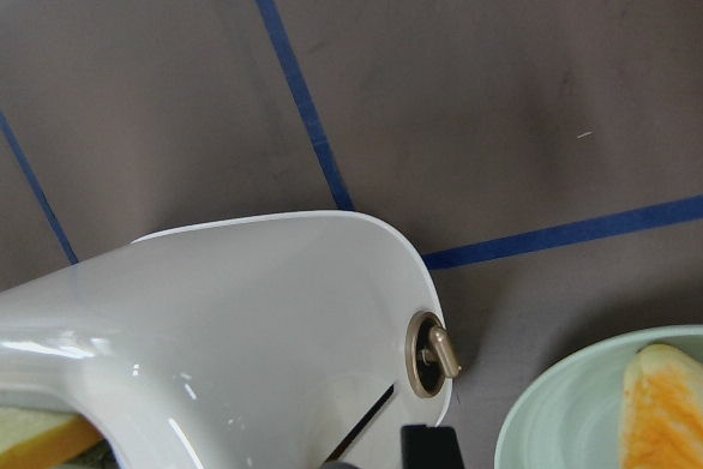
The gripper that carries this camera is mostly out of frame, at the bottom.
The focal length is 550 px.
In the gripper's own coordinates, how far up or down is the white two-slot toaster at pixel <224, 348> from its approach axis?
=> 1.2 in up
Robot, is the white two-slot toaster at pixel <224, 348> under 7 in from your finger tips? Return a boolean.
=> True
